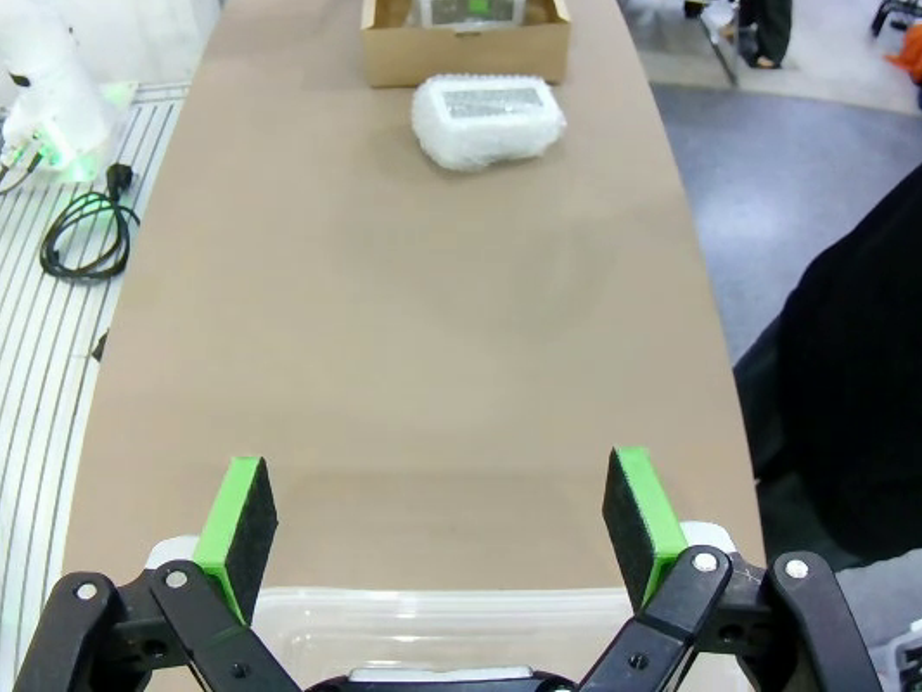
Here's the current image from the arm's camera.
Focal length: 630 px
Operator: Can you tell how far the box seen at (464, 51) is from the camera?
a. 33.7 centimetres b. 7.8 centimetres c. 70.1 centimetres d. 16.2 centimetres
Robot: c
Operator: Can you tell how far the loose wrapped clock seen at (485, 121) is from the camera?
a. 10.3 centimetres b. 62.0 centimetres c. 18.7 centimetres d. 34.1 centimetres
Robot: b
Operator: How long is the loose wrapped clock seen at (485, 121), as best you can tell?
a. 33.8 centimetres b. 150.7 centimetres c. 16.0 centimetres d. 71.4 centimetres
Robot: c
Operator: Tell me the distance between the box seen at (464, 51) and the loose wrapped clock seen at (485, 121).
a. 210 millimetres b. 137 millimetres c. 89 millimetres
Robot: b
